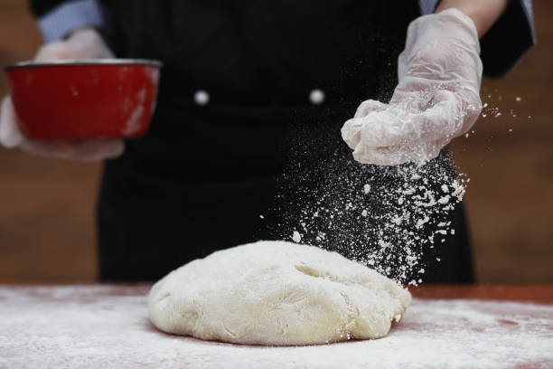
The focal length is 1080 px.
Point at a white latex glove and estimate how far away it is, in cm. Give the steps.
Position in the image: (423, 95)
Endpoints: (376, 162), (472, 21)
Size in pixels = sqrt((472 - 376)^2 + (162 - 21)^2) = 171 px
True size ≈ 16.3 cm
Distance from the camera = focal length * true size / size in pixels = 1080 * 16.3 / 171 = 102.9 cm
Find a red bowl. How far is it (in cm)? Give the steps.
Position in the image: (84, 97)
Endpoints: (12, 99), (156, 95)
Size in pixels = sqrt((156 - 12)^2 + (99 - 95)^2) = 144 px
True size ≈ 15.5 cm
Distance from the camera = focal length * true size / size in pixels = 1080 * 15.5 / 144 = 116.2 cm
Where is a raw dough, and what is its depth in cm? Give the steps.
Position in the image: (276, 297)
Endpoints: (148, 297), (410, 298)
Size in pixels = sqrt((410 - 148)^2 + (298 - 297)^2) = 262 px
True size ≈ 25.4 cm
Distance from the camera = focal length * true size / size in pixels = 1080 * 25.4 / 262 = 104.7 cm
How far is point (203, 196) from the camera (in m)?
1.362
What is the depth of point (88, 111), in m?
1.161
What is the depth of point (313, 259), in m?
1.079
